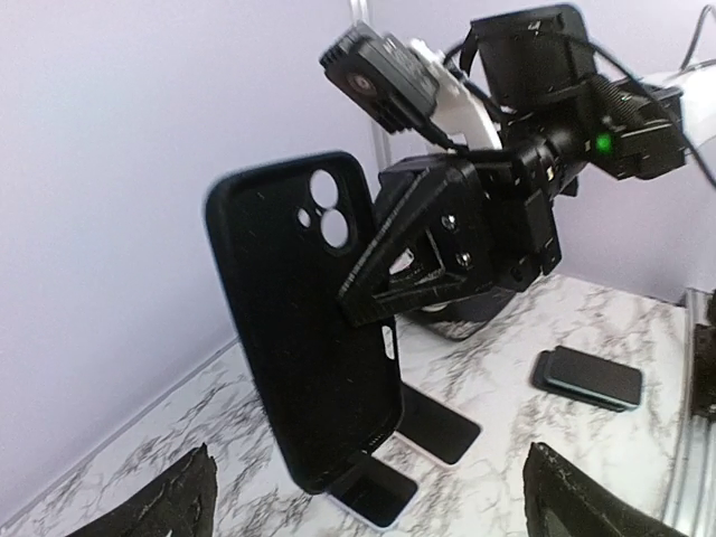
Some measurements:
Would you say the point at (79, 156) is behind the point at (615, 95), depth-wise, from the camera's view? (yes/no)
Yes.
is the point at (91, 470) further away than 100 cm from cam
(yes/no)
No.
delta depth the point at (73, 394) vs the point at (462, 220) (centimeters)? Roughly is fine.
29 cm.
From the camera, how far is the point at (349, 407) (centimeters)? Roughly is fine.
17 cm.
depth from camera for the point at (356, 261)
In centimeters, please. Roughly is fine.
17 cm.
